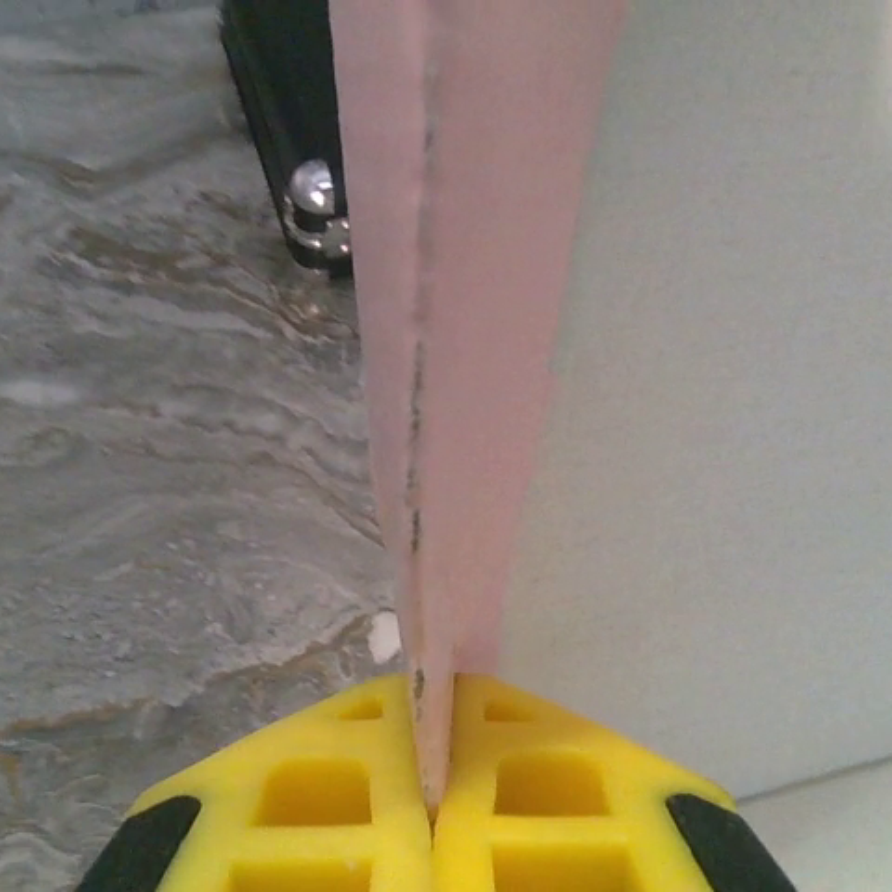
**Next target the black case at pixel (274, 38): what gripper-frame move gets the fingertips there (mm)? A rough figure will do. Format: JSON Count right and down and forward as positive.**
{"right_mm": -74, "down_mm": -99, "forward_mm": 326}

